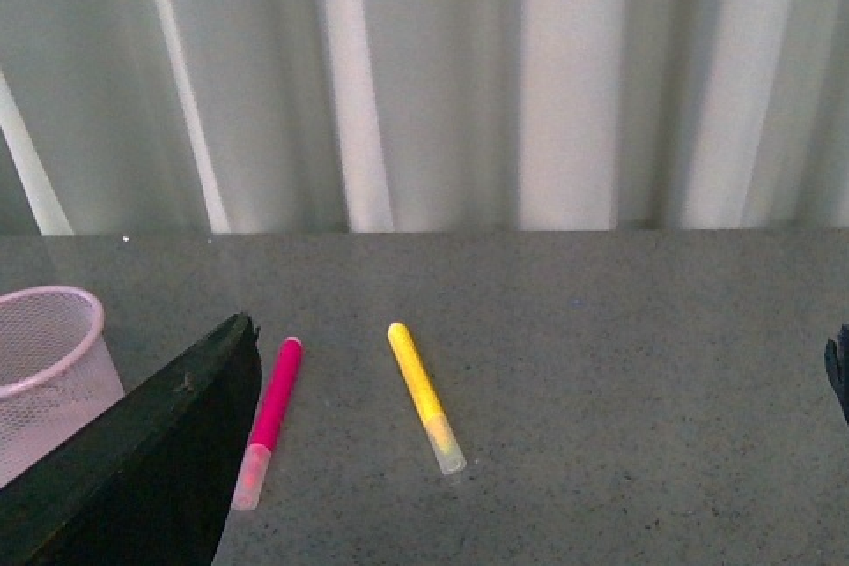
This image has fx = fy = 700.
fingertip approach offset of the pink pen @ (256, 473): 20 centimeters.
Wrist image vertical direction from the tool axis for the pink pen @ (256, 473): Down.
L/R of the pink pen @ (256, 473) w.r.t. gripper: Left.
